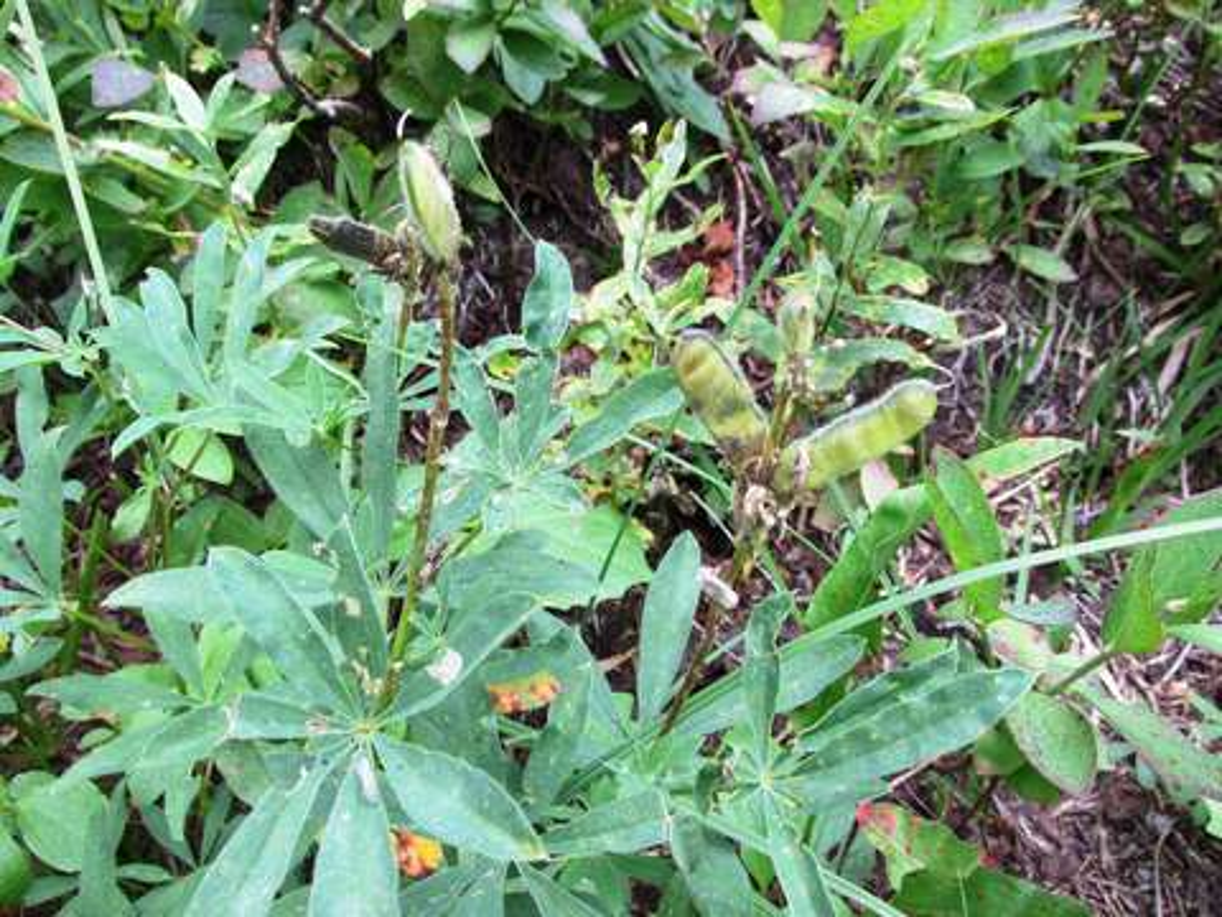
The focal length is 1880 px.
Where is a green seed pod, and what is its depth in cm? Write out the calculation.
Position in the image: (856, 439)
Endpoints: (772, 485), (935, 393)
Size in the image = √((935 − 772)² + (485 − 393)²) = 187 px
Real size ≈ 3.4 cm
Distance from the camera = focal length × real size / size in the image = 1880 × 3.4 / 187 = 34.2 cm
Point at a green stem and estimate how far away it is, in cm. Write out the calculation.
Position in the image: (431, 485)
Endpoints: (385, 699), (451, 276)
Size in the image = √((451 − 385)² + (699 − 276)²) = 428 px
Real size ≈ 7.7 cm
Distance from the camera = focal length × real size / size in the image = 1880 × 7.7 / 428 = 33.8 cm
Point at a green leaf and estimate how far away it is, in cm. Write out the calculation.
Position in the image: (380, 408)
Endpoints: (380, 278), (380, 559)
Size in the image = 559 − 278 = 281 px
Real size ≈ 5.8 cm
Distance from the camera = focal length × real size / size in the image = 1880 × 5.8 / 281 = 38.8 cm
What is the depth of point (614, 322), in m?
0.561
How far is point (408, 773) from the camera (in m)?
0.347
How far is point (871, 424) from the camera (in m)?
0.338
